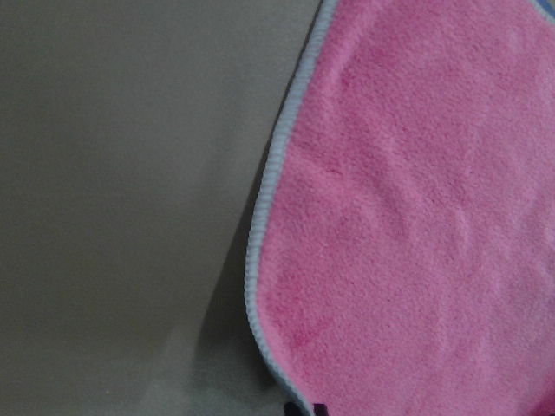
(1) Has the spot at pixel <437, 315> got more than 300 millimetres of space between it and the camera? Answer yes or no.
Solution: no
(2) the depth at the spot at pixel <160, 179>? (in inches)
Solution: 5.7 inches
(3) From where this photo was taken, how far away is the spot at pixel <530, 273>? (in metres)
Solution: 0.236 metres
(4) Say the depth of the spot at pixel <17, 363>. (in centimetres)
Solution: 13.0 centimetres
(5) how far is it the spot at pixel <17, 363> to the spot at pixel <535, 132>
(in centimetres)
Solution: 26.7 centimetres
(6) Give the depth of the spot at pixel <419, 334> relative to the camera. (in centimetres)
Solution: 20.1 centimetres
